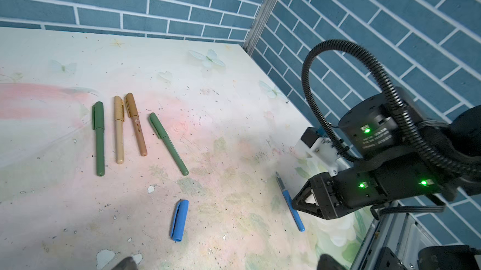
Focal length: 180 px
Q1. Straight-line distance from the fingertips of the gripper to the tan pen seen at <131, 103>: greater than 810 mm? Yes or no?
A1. no

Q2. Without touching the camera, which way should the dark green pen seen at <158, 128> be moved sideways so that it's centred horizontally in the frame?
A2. right

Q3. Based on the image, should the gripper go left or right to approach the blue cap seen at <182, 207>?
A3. left

